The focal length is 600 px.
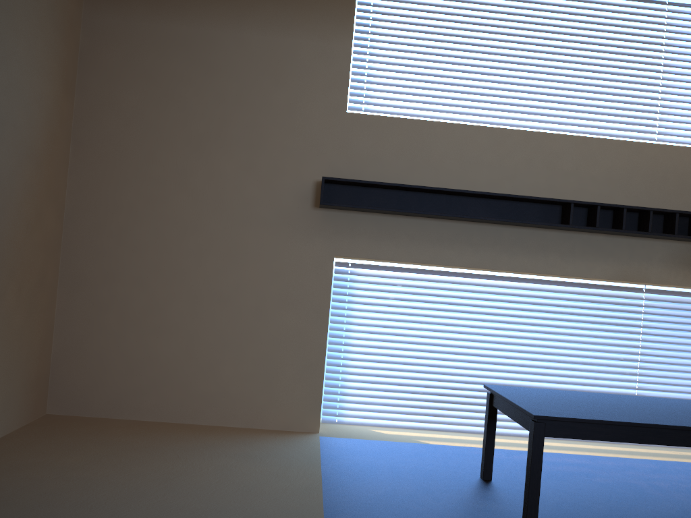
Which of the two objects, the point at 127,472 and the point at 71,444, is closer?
the point at 127,472

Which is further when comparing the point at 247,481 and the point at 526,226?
the point at 526,226

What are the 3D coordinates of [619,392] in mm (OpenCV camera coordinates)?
(2384, 1021, 5198)

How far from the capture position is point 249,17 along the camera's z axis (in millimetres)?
4676

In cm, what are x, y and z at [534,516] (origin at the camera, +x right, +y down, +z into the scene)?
(98, 125, 310)

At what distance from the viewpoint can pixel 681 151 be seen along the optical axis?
4876 millimetres

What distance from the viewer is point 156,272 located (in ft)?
15.2

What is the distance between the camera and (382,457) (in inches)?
164

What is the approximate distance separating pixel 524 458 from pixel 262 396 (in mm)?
2042

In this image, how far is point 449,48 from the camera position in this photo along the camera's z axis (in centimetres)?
512

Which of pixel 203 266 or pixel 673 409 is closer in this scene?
pixel 673 409

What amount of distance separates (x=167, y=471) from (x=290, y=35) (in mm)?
3312

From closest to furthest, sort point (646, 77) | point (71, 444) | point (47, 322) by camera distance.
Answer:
point (71, 444)
point (47, 322)
point (646, 77)

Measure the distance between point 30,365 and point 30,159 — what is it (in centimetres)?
144

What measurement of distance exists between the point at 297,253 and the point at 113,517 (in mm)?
2394

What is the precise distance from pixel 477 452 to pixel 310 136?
275cm

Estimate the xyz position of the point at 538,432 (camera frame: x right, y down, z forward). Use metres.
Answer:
(1.00, 0.81, 3.10)

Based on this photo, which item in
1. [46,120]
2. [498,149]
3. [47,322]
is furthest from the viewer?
[498,149]

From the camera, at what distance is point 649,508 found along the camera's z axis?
3584 millimetres

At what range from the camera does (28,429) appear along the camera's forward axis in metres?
4.13

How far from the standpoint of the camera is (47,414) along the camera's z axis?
4.56 m

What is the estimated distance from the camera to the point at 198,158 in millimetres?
4649

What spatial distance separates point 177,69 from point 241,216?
4.06 ft
